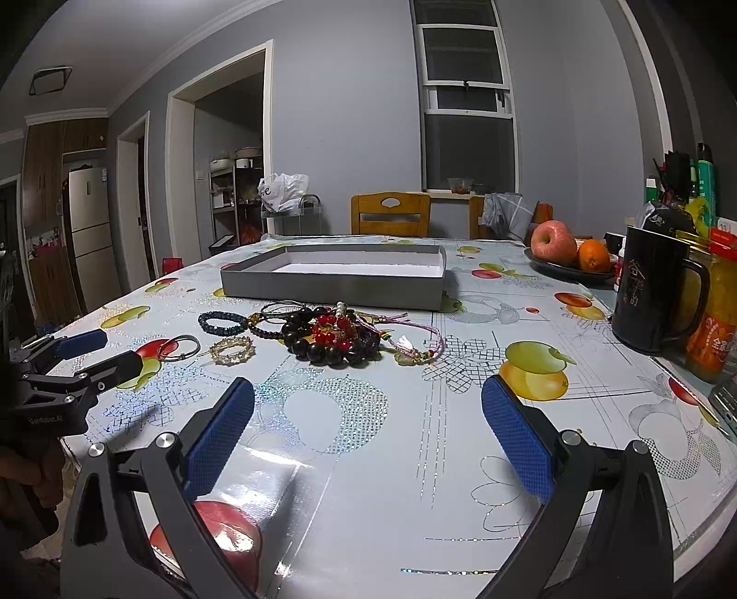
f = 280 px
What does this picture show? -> A gripper is held over a table with a patterned cover, on which there are bracelets, a shallow grey box, fruit on a dark plate, a mug and some bottles, with a grey-walled room behind.
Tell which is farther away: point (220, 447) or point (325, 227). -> point (325, 227)
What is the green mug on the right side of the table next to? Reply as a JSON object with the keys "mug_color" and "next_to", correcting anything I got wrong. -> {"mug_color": "black, not green", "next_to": "a bottle with an orange label"}
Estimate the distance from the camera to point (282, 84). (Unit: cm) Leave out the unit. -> 134.3
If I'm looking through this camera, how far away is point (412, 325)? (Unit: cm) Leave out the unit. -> 26.9
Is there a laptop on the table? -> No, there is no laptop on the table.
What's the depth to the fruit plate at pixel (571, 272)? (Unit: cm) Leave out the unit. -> 37.7
